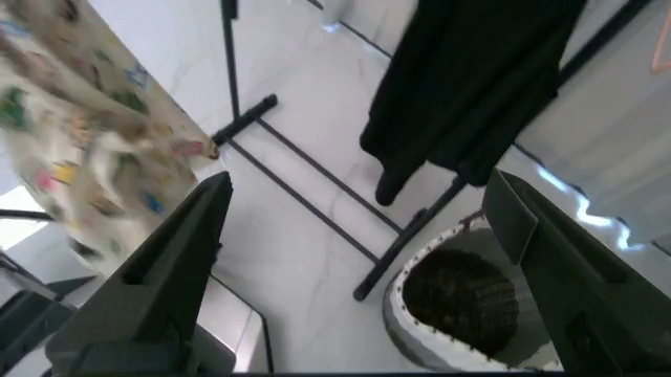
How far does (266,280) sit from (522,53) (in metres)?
0.86

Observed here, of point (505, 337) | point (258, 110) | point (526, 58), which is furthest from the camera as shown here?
point (258, 110)

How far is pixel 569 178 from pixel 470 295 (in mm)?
725

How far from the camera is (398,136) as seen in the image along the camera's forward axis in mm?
740

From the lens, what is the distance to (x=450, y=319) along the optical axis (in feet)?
3.40

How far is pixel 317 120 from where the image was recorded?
4.379 feet

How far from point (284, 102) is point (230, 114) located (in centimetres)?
21.9

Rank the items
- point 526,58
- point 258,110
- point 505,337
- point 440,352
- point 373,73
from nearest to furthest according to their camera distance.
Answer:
point 526,58 → point 440,352 → point 505,337 → point 258,110 → point 373,73

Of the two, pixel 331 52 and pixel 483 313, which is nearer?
pixel 483 313

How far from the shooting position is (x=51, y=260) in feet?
3.03

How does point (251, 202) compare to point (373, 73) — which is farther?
point (373, 73)

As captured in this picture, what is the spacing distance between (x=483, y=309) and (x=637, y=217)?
30.84 inches

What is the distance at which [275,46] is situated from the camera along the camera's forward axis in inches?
58.88

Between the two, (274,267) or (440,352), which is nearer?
(440,352)

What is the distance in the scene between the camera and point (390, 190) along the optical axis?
2.618 feet

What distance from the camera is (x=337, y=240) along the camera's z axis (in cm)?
110.9

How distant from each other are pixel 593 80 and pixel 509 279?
732 millimetres

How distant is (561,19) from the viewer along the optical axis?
369 millimetres

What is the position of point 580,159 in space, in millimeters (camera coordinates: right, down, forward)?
(963, -121, 1312)

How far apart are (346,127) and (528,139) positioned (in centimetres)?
75.8

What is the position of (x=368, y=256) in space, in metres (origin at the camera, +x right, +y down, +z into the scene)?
(0.114, 0.211, 1.099)

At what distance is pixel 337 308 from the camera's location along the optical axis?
3.303 feet

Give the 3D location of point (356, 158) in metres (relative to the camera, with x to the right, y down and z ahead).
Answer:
(0.090, -0.120, 1.281)
